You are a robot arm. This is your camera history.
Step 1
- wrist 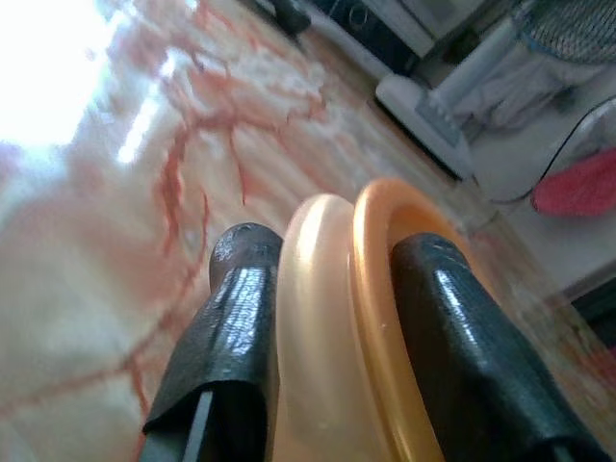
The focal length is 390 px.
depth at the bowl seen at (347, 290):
78 mm
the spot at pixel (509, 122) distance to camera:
975 mm
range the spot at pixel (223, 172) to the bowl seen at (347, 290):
160 mm
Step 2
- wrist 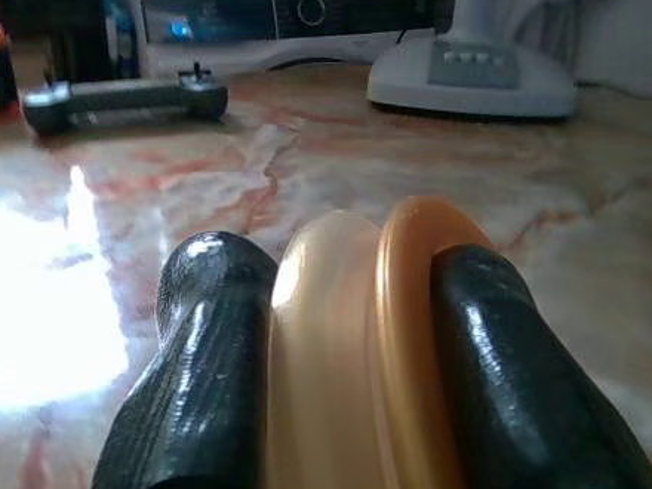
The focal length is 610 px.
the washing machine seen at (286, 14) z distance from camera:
990 mm
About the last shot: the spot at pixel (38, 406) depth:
271 mm
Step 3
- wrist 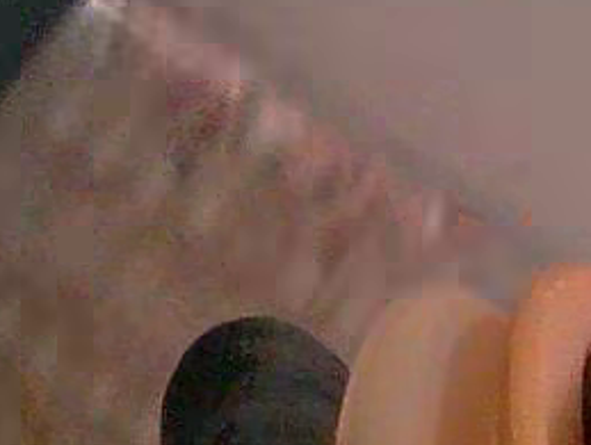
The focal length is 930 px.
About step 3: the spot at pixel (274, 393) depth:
72 mm
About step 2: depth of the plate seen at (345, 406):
73 mm
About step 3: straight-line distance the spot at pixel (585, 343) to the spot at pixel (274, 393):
33 mm
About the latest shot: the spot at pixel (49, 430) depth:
755 mm
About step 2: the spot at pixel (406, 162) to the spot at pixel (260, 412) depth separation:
494 mm
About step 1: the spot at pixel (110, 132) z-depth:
178 mm
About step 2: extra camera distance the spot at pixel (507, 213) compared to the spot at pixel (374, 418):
388 mm
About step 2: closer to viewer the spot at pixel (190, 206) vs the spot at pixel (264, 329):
the spot at pixel (264, 329)
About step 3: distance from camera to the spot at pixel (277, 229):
782 mm
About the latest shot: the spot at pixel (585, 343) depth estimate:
87 mm
